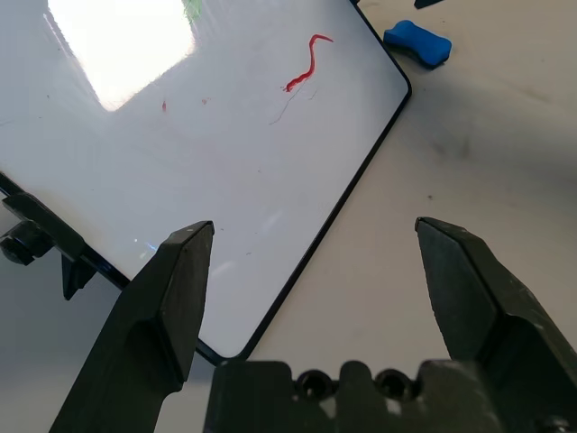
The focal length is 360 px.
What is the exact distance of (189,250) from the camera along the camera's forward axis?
9.9 centimetres

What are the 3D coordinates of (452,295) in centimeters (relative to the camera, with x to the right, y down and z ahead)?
(4.4, 2.1, 9.7)

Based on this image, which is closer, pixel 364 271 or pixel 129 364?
pixel 129 364

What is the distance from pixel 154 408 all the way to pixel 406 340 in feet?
0.489

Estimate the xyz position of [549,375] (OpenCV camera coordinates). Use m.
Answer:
(0.049, 0.030, 0.068)

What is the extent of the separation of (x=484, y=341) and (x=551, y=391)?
0.56 inches

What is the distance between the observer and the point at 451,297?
0.097 metres

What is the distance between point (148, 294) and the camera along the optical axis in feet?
0.267

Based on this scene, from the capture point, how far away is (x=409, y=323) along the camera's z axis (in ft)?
0.658

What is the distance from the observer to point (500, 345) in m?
0.078

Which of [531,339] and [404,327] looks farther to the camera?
[404,327]

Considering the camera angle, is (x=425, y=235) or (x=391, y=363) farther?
(x=391, y=363)

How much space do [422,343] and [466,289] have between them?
0.118m

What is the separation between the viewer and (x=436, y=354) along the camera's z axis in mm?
190

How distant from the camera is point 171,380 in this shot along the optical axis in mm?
87

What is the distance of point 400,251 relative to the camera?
0.231 meters

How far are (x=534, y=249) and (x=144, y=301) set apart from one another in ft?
0.812
